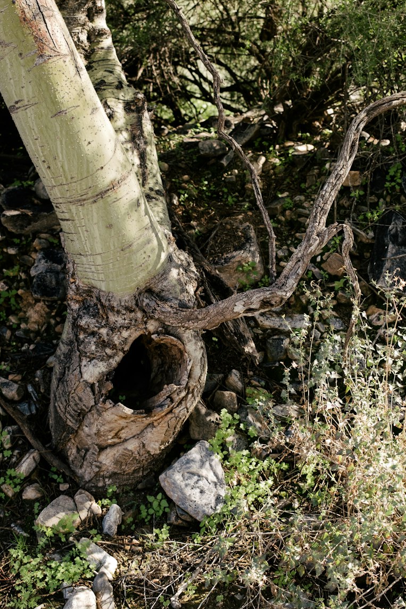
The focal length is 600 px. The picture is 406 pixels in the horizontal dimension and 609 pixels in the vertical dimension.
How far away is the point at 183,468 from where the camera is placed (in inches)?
105

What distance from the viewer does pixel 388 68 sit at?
3.49 meters

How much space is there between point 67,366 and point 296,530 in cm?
122

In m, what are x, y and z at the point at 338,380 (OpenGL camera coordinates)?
(0.71, -0.39, -3.15)

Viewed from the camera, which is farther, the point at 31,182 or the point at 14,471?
the point at 31,182

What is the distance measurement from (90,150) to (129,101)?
41.0 inches

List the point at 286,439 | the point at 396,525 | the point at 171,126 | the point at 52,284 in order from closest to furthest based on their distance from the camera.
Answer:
1. the point at 396,525
2. the point at 286,439
3. the point at 52,284
4. the point at 171,126

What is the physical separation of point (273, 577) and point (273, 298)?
110 cm

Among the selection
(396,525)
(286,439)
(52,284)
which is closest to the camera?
(396,525)

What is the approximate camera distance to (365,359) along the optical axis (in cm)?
270

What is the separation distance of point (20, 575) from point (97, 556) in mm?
320

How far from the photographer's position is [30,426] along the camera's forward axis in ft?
9.75

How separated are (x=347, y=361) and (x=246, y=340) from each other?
75 centimetres

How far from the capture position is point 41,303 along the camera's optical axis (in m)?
3.32

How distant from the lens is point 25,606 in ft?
7.67

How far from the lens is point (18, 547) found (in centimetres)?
251

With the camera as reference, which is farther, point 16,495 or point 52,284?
point 52,284

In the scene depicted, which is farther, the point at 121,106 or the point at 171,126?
the point at 171,126

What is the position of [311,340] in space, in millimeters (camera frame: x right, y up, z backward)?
(565, -187, -3159)

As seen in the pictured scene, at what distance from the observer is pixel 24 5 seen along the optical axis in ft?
6.79

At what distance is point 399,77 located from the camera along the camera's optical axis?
12.0ft

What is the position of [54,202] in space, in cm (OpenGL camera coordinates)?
(-59, 41, -242)

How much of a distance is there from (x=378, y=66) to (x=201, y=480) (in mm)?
2533
